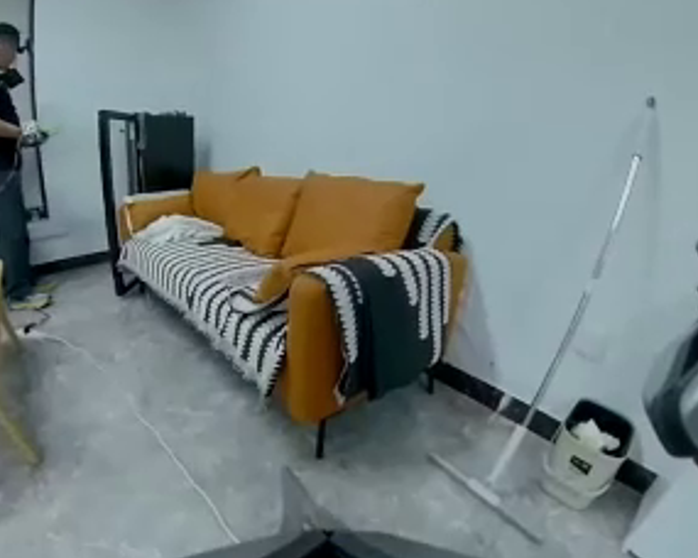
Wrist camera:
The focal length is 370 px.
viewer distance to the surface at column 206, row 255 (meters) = 1.5
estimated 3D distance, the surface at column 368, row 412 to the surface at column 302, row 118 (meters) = 1.4
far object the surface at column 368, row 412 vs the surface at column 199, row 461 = surface at column 368, row 412
